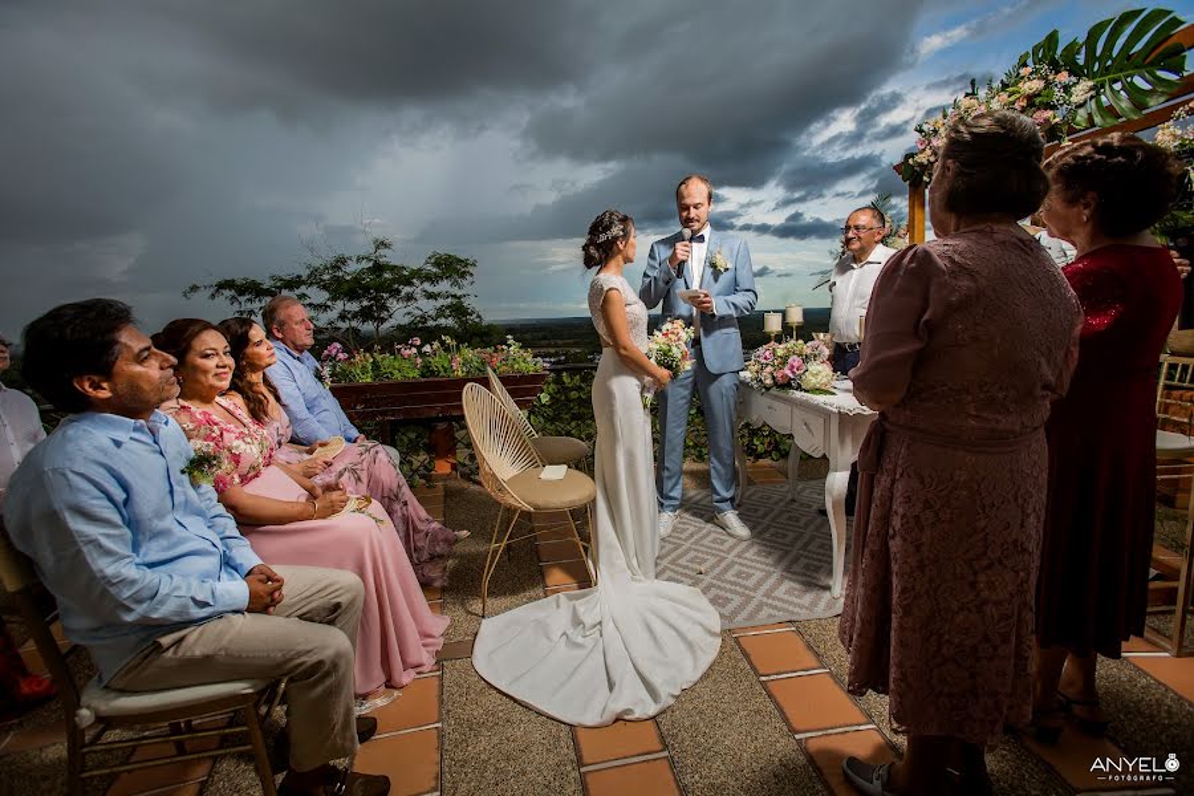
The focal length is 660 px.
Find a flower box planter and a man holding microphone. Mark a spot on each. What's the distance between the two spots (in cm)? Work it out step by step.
Flower box planter: pixel (425, 398), depth ≈ 394.9 cm
Man holding microphone: pixel (715, 312), depth ≈ 313.9 cm
Gap across the image ≈ 163.6 cm
Depth gap = 394.9 - 313.9 = 81.0 cm
Total distance = √(gap across the image² + depth gap²) = √(163.6² + 81.0²) = 182.6 cm
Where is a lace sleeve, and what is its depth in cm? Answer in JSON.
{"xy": [898, 325], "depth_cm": 133.5}
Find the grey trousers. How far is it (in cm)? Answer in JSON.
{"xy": [276, 654], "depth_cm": 156.0}
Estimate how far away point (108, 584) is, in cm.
141.2
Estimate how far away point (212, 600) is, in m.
1.538
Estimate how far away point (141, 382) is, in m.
1.544
